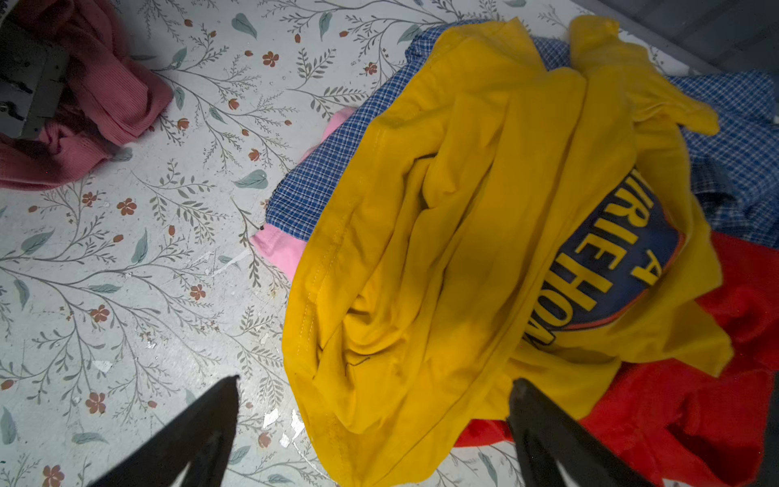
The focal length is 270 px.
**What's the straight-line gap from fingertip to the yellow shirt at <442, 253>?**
0.107 meters

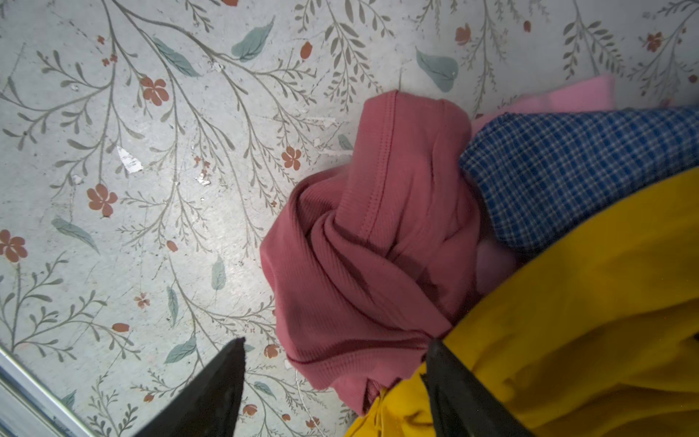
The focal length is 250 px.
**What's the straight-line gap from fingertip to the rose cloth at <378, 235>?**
0.053 meters

